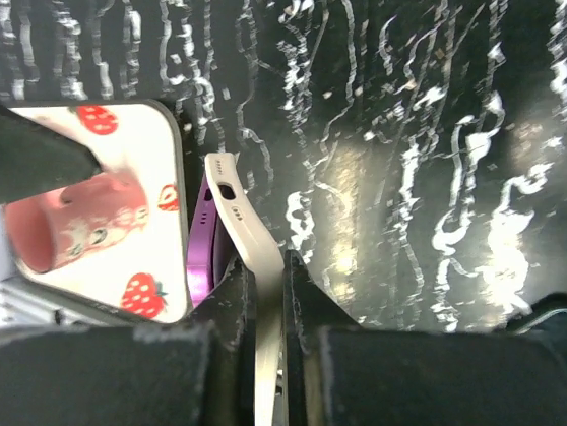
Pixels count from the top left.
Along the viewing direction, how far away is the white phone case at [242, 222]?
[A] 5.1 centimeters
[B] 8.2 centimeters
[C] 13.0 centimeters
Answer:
[C] 13.0 centimeters
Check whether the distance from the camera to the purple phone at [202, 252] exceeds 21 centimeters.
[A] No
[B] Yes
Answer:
[A] No
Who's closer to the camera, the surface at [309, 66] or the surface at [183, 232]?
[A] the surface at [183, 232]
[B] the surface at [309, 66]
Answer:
[B] the surface at [309, 66]
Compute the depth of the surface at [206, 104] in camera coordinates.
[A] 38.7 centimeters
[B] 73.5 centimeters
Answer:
[A] 38.7 centimeters
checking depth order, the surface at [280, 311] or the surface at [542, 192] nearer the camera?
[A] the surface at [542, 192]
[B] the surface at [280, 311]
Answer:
[B] the surface at [280, 311]
